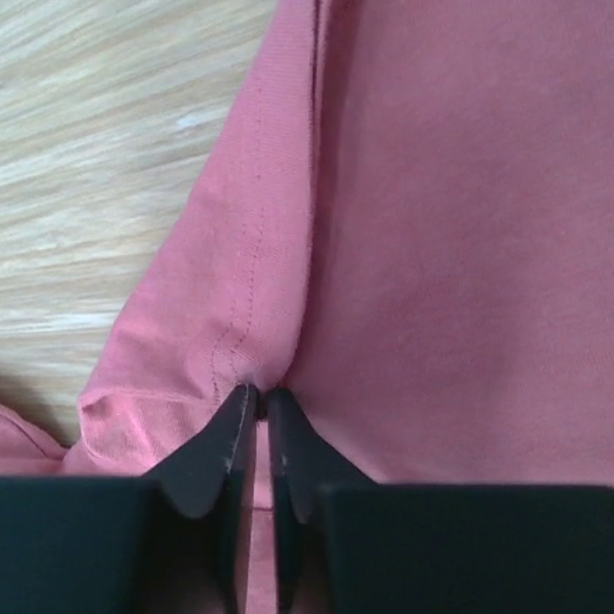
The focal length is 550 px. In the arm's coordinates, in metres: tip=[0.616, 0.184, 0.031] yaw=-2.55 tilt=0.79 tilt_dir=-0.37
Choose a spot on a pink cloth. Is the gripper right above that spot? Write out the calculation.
Pink cloth: pixel (443, 233)
Spot straight below the gripper: (275, 388)
Offset right in the picture ≈ 0.043 m
Offset up in the picture ≈ 0.046 m
Picture right, in the arm's axes = (cos(yaw), sin(yaw)) = (cos(-2.55), sin(-2.55)) = (-0.830, -0.558)
Picture up, in the arm's axes = (-sin(yaw), cos(yaw)) = (0.558, -0.830)
Move = offset right × picture right + offset up × picture up = 0.043 × (-0.830, -0.558) + 0.046 × (0.558, -0.830) = (-0.010, -0.062) m
New position = tip + move = (0.616, 0.184) + (-0.010, -0.062) = (0.606, 0.122) m
Length of the move = √((-0.010)² + (-0.062)²) = 0.063 m
Lined up (within 0.02 m)? 0.063 ≥ 0.02, so no
